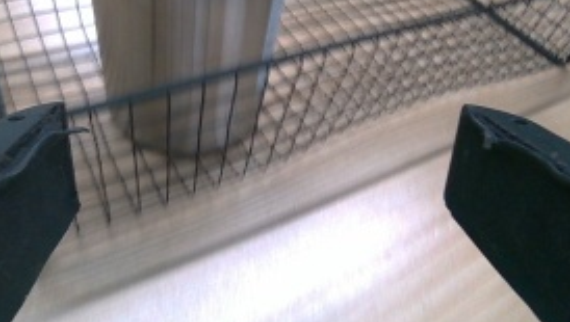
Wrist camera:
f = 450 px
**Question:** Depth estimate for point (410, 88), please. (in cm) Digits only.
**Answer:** 29.6

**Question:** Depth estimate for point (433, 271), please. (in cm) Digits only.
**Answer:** 21.7

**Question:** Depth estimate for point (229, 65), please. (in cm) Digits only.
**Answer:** 18.7

